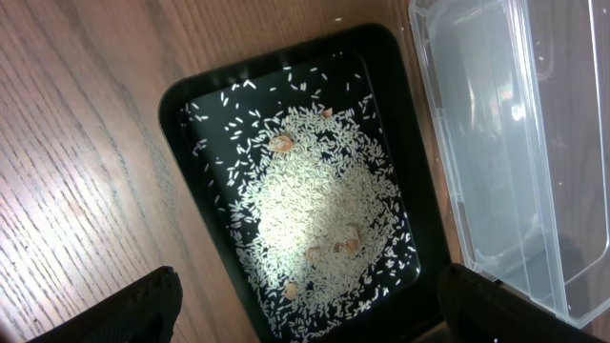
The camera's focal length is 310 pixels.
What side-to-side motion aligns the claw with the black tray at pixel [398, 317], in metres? It's 0.095 m right.
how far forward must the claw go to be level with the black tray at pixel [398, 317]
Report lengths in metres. 0.151 m.
